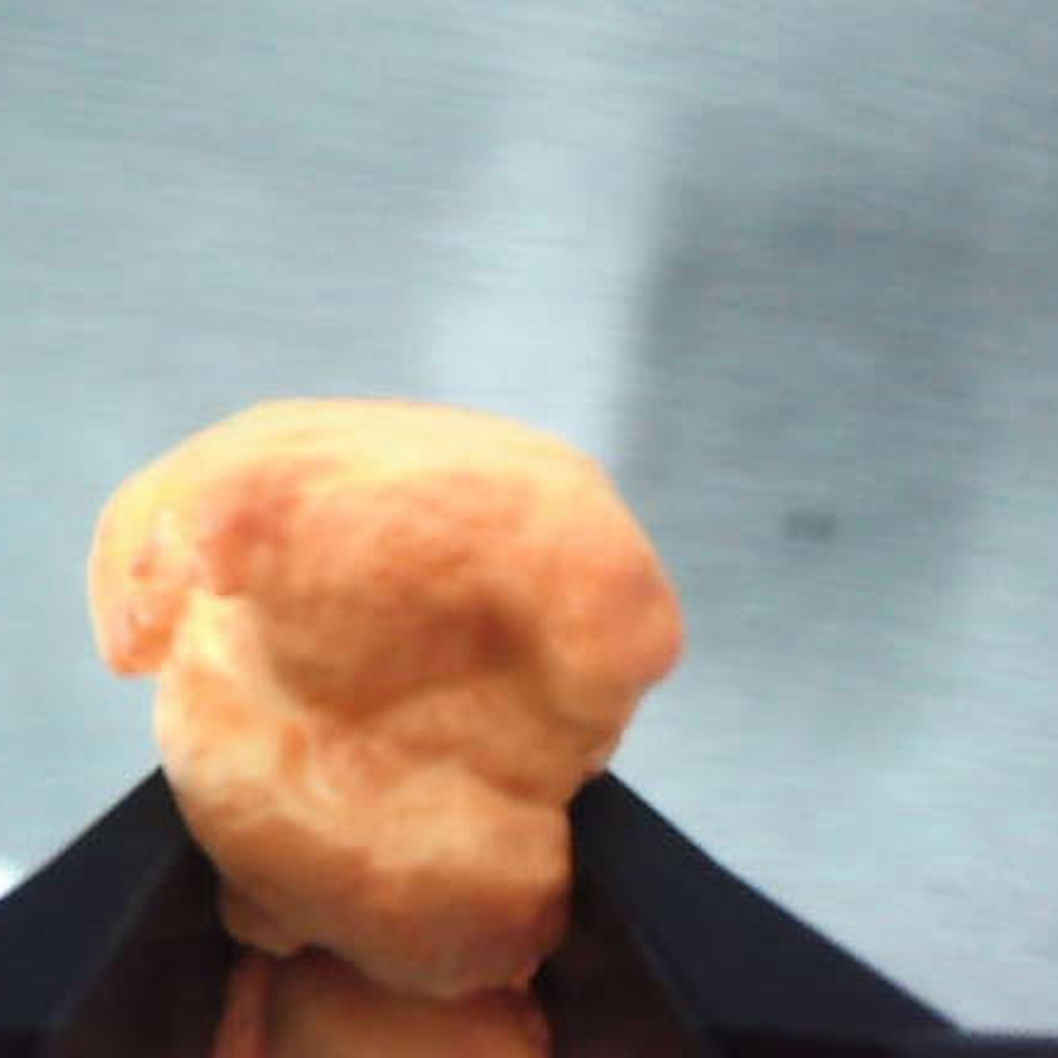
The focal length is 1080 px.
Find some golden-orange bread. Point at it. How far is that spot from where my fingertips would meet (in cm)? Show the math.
Where the fingertips would meet: pixel (382, 737), depth ≈ 12.3 cm
Golden-orange bread: pixel (406, 613), depth ≈ 8.0 cm
Forward = object depth − fingertip depth = 8.0 − 12.3 = -4.3 cm
Right of the fingertips ≈ 0.1 cm
Down from the fingertips ≈ -2.0 cm
Straight-line distance = √(forward² + right² + down²) = √((-4.3)² + 0.1² + (-2.0)²) = 4.7 cm
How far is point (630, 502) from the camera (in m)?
0.210
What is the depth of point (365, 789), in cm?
7.9
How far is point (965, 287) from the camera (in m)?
0.187
